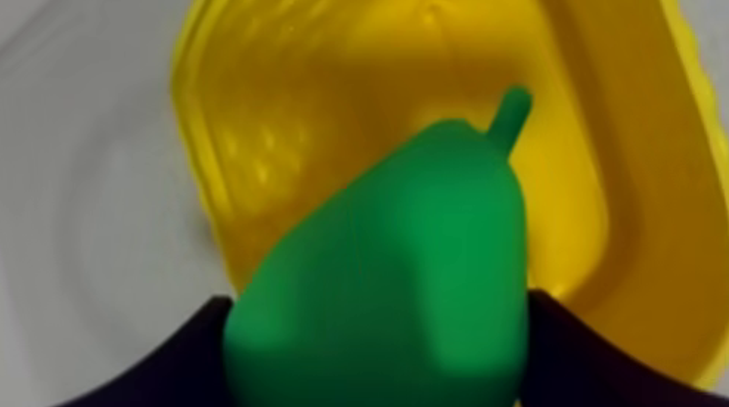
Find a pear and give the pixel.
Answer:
[384, 328]

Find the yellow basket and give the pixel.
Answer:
[657, 171]

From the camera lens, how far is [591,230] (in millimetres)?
287

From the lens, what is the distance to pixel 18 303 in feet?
1.547

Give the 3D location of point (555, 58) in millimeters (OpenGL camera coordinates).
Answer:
(101, 77, -284)

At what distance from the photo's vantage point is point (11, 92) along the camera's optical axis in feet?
1.482

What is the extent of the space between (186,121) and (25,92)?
0.312 meters

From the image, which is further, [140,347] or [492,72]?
[140,347]

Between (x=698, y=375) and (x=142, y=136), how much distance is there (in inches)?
14.68

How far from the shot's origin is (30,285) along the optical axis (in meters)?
0.461

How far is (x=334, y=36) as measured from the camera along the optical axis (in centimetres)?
30.5

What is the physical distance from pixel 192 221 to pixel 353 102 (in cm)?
14.7

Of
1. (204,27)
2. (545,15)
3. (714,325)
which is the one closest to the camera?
(714,325)

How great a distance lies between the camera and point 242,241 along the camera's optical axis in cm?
24.6

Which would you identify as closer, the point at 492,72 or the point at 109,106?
the point at 492,72

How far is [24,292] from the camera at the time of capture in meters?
0.466

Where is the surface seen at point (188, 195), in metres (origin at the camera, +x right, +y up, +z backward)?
(-0.121, 0.005, -0.380)

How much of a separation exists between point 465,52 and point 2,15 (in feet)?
1.300

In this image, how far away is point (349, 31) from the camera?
0.309 m
